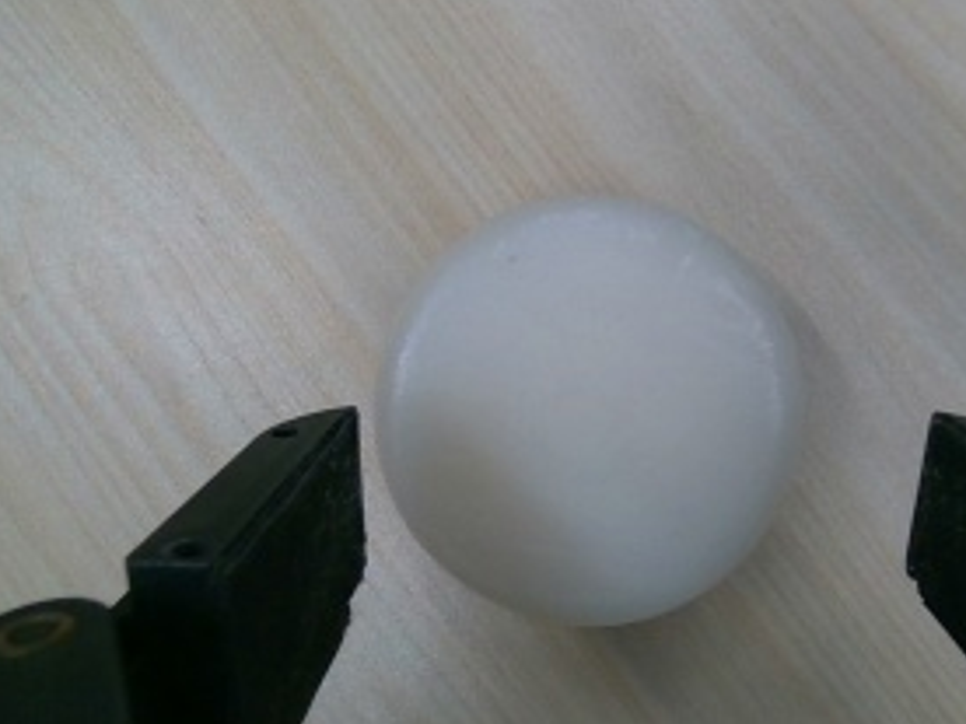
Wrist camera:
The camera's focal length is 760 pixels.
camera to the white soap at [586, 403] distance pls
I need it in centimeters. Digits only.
10.8
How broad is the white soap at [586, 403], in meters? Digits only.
0.061
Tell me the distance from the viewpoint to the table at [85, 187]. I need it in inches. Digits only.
5.7
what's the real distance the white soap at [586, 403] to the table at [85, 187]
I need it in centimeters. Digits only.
10.9
